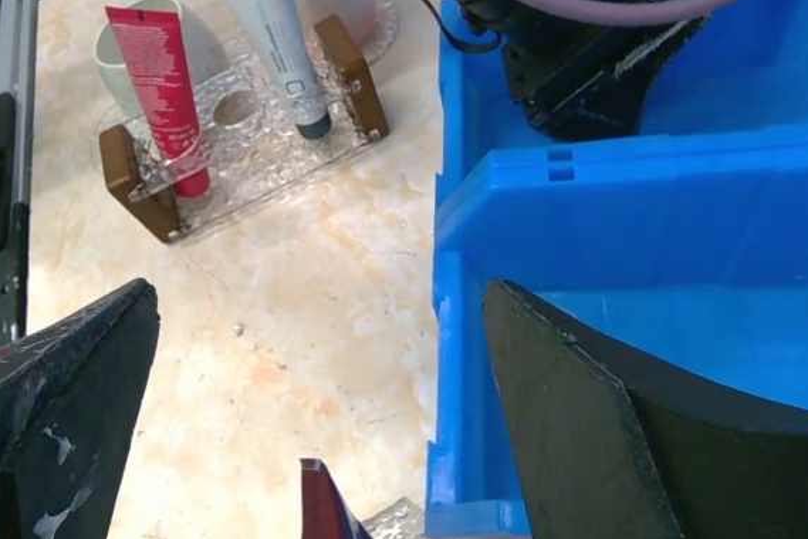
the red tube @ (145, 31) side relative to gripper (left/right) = left
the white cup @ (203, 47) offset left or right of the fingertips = left 0.10 metres
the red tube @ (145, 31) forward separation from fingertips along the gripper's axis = 0.23 metres
